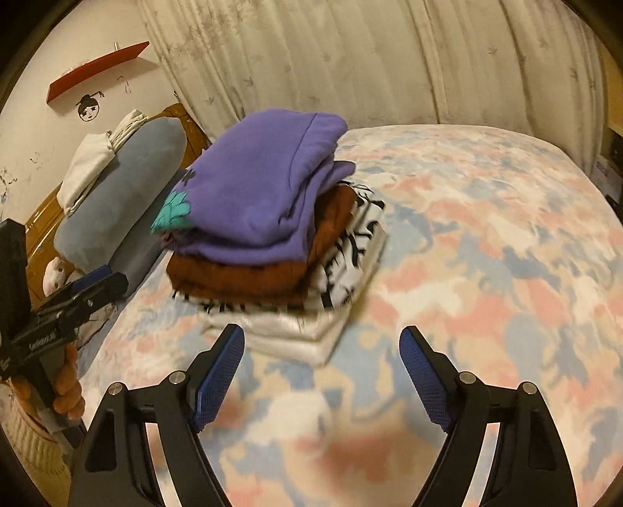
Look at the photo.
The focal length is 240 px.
**Question:** What's the camera depth reading for the surface at column 176, row 222 (mm)? Digits only.
**Answer:** 316

**Question:** Which is the closer of the two, the surface at column 263, row 161 or the surface at column 444, row 109?
**Answer:** surface at column 263, row 161

**Question:** does the surface at column 249, row 159 exceed 100 mm in distance from the camera
**Answer:** yes

**Question:** Is the surface at column 160, row 305 more distant from the camera than 270 mm?
**Answer:** yes

**Question:** Next, the distance between the surface at column 160, row 305 and the surface at column 176, row 222. In mm, please. Digits only.
**Answer:** 481

**Question:** Estimate the real-world distance between the surface at column 249, row 159 and the surface at column 168, row 351. In mm, please. Digits only.
**Answer:** 519

**Question:** The surface at column 168, row 351 or the surface at column 219, row 146, which one's closer?
**Answer:** surface at column 219, row 146

